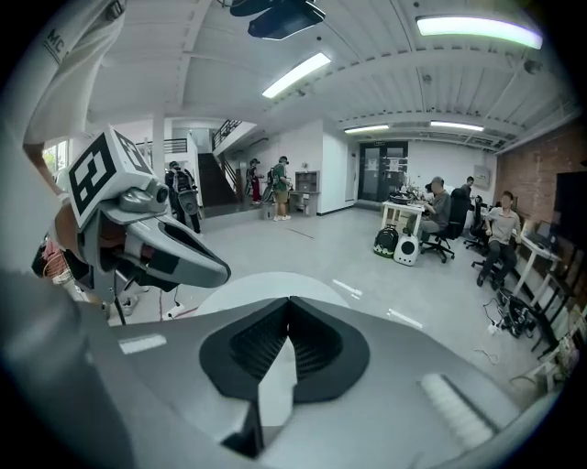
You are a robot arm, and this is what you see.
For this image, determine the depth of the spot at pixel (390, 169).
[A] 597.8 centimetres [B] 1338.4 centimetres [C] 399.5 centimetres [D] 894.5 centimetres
C
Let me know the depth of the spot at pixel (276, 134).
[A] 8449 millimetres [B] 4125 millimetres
B
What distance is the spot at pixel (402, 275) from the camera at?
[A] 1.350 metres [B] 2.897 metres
A
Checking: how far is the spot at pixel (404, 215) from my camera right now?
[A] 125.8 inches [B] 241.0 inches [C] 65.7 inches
A
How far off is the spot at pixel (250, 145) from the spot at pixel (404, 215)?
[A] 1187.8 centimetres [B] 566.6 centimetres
B
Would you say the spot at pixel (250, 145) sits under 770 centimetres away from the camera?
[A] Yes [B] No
A
